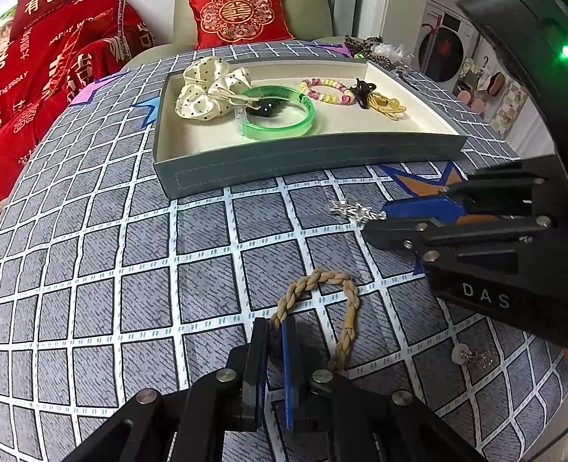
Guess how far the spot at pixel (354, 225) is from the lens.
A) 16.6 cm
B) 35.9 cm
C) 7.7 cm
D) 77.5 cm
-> A
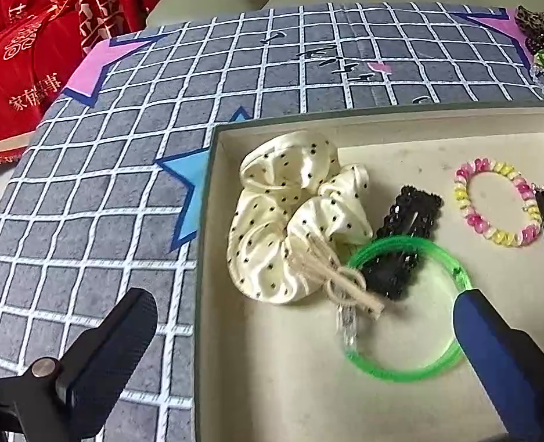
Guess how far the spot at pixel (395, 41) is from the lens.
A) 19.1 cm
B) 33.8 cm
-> B
